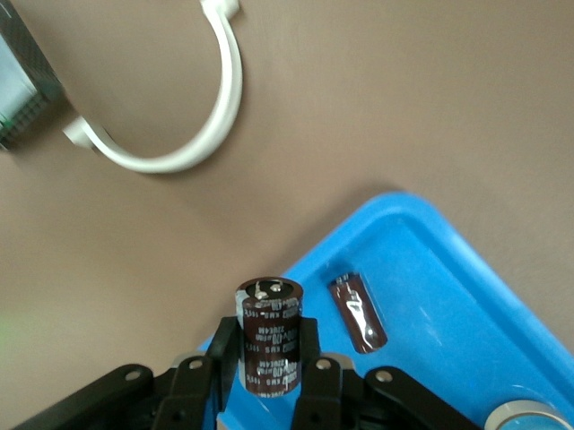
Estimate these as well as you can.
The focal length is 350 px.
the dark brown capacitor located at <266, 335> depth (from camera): 148 mm
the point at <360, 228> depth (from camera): 263 mm
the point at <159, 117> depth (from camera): 325 mm
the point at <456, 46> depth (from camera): 263 mm
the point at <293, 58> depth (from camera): 291 mm
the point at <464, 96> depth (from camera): 266 mm
